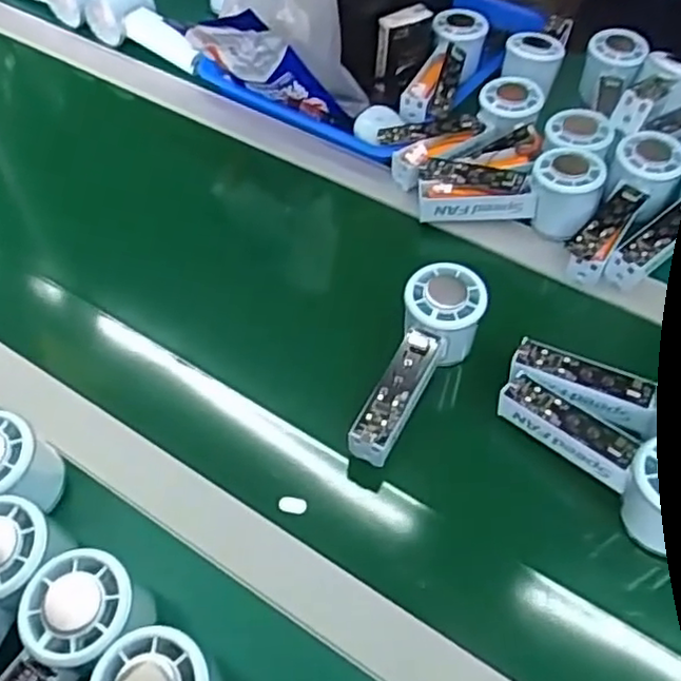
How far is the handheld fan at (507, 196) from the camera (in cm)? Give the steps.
Endpoints: (420, 178), (600, 203)
True span: about 15.7 cm
Span in pixels = sqrt((600 - 420)^2 + (203 - 178)^2) = 182 px
Focal length: about 700 px
Distance from the camera = focal length * true span / span in pixels = 700 * 15.7 / 182 = 60.4 cm
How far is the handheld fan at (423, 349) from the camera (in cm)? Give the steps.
Endpoints: (458, 263), (376, 467)
True span: about 15.9 cm
Span in pixels = sqrt((458 - 376)^2 + (467 - 263)^2) = 220 px
Distance from the camera = focal length * true span / span in pixels = 700 * 15.9 / 220 = 50.6 cm
